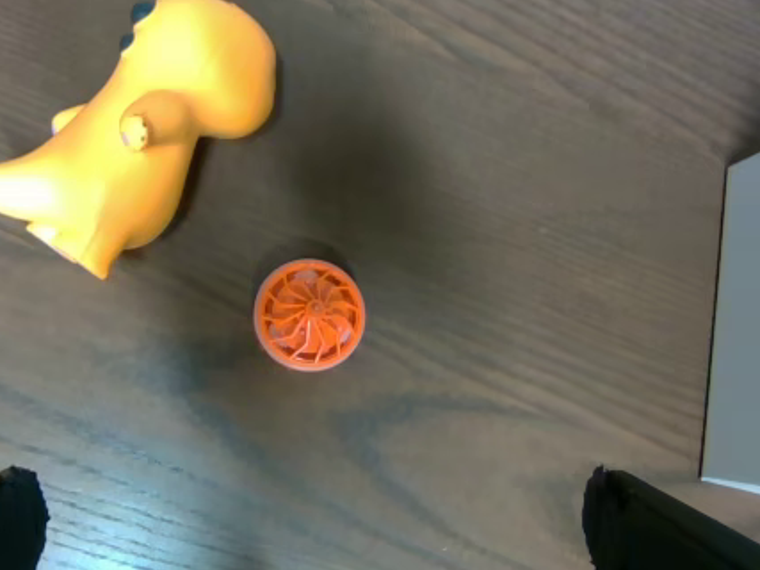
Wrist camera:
Question: sideways + vertical offset from gripper axis to the orange toy seen at (93,189)
No need to be exact. Don't use digits.
Answer: Eight centimetres to the left, one centimetre up

